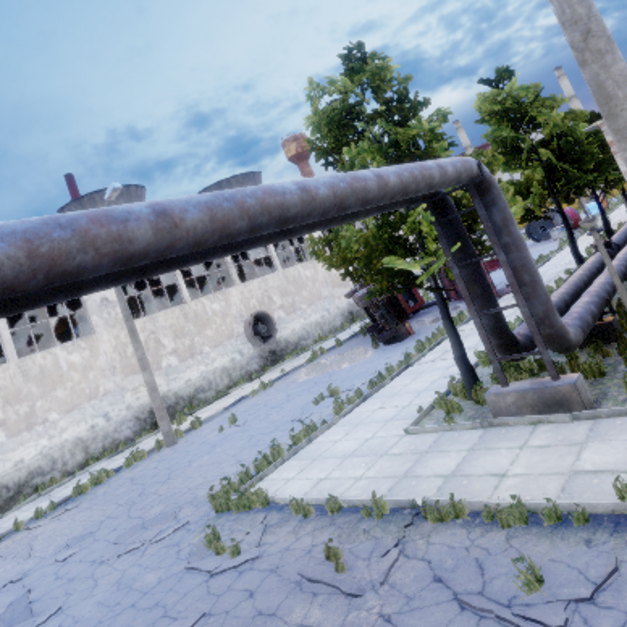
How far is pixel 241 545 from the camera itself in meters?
10.3

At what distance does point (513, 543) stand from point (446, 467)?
113 inches

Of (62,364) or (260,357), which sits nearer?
(62,364)

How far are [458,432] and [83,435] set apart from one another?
56.3 feet

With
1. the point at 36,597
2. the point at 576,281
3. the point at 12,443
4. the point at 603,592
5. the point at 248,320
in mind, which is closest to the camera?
the point at 603,592

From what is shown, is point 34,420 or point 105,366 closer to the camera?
point 34,420

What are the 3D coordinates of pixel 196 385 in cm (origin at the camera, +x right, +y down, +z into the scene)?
(-635, 368, 2767)

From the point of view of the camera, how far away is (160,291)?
48702 millimetres

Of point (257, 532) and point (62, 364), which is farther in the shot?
point (62, 364)

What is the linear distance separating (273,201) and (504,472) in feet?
21.3

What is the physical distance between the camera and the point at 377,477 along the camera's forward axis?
36.7 ft

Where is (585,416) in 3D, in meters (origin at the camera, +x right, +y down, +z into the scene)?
(4.80, 1.73, 10.51)

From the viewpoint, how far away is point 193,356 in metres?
27.9

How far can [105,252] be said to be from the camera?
13.4 feet

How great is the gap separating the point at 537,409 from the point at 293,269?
25.6 meters

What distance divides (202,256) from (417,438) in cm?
794

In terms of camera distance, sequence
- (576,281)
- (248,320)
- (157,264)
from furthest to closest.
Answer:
1. (248,320)
2. (576,281)
3. (157,264)

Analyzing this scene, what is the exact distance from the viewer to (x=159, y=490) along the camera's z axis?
15.5 metres

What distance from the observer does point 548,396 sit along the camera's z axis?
36.3 feet

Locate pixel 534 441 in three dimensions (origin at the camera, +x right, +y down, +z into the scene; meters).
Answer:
(3.84, 2.19, 10.38)

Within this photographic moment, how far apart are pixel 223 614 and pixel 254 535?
2146mm

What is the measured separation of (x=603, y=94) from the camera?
18.1ft

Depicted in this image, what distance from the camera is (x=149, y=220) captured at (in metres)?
4.43
